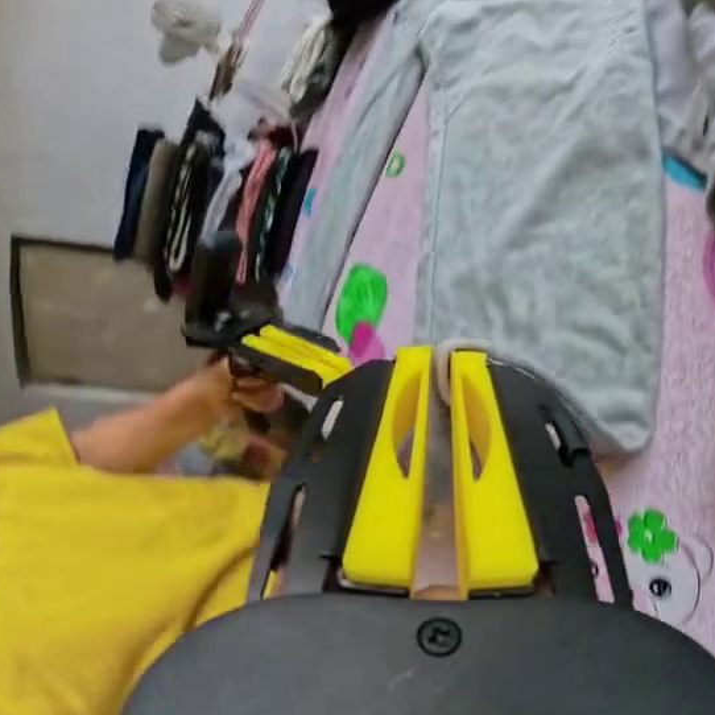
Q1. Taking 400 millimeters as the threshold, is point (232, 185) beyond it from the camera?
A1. yep

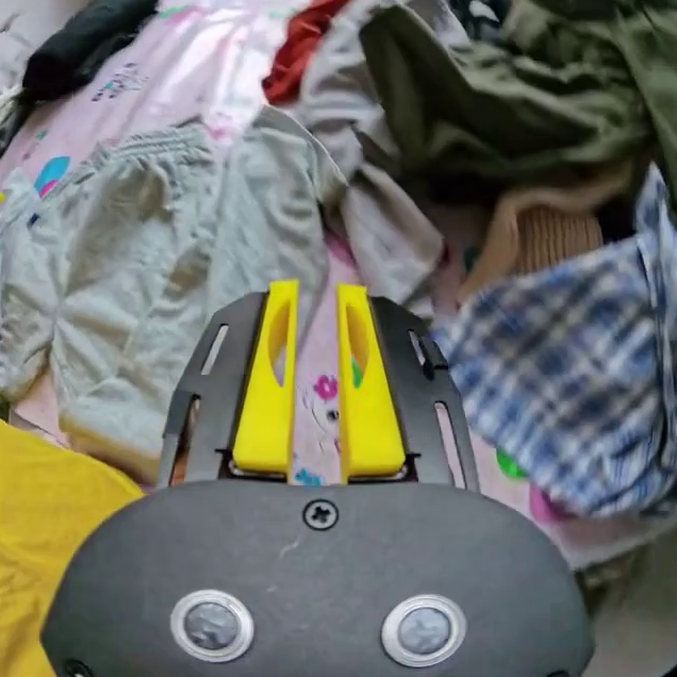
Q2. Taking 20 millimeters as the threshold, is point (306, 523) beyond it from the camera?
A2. yep

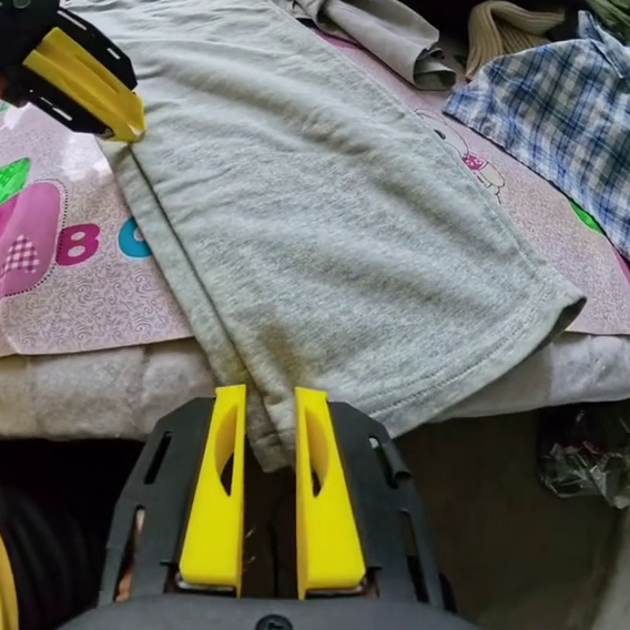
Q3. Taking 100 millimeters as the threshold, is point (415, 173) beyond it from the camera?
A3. yep

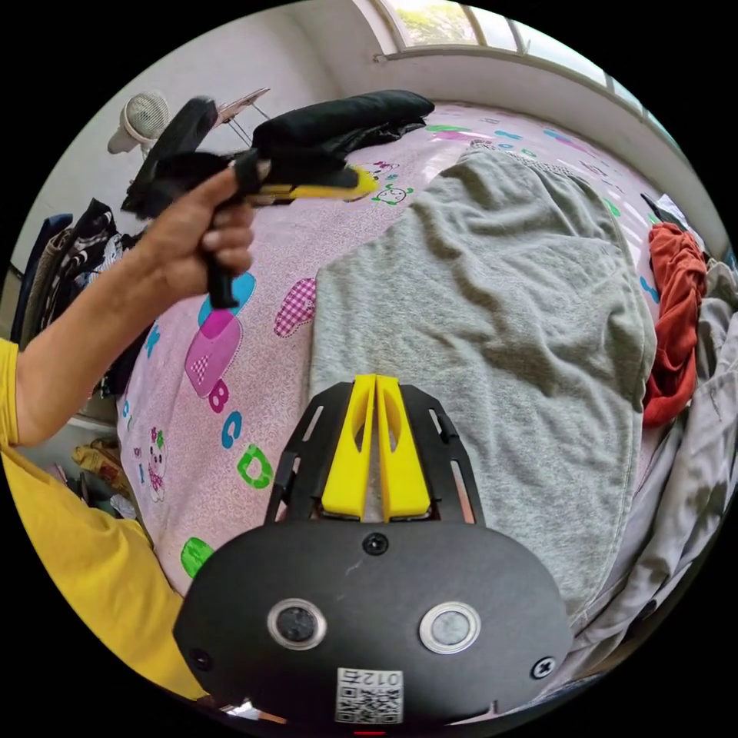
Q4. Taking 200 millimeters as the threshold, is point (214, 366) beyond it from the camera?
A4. yep

